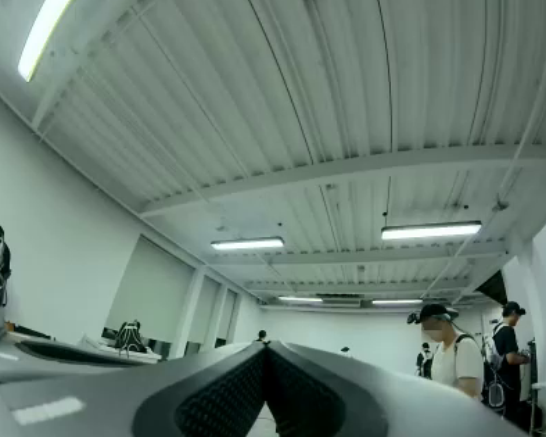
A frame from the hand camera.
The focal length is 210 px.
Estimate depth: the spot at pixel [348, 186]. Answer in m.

2.17

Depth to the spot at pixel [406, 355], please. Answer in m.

3.79

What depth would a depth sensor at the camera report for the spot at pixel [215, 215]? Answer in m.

2.99

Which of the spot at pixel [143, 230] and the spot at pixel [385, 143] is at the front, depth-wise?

spot at pixel [385, 143]

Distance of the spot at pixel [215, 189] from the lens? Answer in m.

2.38

